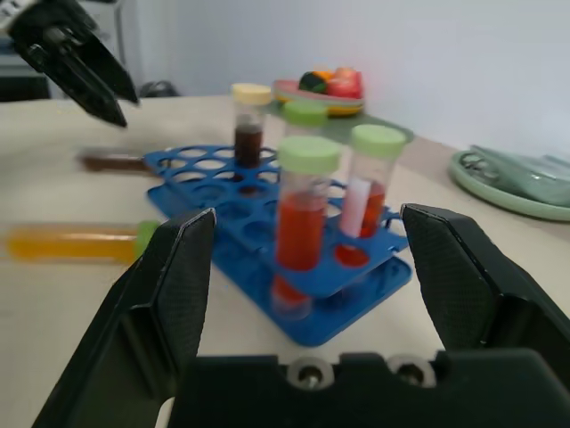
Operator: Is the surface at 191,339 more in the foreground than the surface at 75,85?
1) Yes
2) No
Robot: 1
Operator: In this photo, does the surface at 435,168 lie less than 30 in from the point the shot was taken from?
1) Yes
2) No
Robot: 1
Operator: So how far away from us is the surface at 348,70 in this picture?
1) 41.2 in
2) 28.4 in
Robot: 2
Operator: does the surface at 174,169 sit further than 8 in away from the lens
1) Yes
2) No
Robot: 1
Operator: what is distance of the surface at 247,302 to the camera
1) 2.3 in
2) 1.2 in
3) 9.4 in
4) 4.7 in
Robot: 3
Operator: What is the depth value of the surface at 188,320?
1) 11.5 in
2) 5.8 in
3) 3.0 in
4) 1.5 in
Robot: 3
